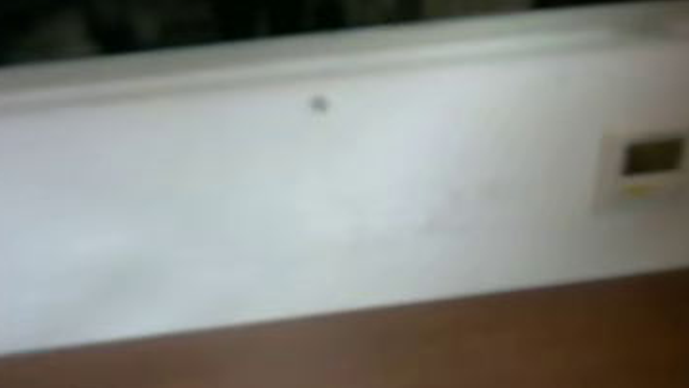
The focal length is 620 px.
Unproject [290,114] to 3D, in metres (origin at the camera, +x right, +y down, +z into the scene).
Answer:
(-0.057, -0.089, 0.708)

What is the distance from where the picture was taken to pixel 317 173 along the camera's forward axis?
0.757m

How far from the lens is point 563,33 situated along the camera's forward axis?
659 millimetres

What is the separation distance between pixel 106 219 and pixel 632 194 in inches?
26.33

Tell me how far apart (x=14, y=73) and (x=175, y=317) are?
14.99 inches

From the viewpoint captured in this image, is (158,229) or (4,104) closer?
(4,104)

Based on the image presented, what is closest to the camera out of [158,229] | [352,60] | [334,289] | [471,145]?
[352,60]

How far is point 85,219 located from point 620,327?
2.310 ft

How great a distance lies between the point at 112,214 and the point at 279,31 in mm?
307

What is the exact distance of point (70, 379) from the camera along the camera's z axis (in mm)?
865

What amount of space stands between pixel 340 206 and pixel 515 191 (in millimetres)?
225

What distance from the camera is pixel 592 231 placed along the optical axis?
833mm

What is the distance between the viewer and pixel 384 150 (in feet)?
2.431

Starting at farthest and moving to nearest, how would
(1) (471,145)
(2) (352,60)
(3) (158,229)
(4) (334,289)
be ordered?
(4) (334,289)
(3) (158,229)
(1) (471,145)
(2) (352,60)

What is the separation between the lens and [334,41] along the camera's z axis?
0.664 metres

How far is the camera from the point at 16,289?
33.36 inches

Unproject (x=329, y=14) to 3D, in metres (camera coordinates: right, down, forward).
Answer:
(-0.014, -0.187, 0.660)

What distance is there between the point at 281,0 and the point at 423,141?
224mm

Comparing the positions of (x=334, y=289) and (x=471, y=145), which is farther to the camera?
(x=334, y=289)

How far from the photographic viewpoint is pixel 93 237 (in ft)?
2.632

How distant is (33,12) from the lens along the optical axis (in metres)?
0.648

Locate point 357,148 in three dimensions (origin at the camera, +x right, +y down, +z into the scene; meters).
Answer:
(0.018, -0.053, 0.738)

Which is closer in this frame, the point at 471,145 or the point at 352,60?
the point at 352,60
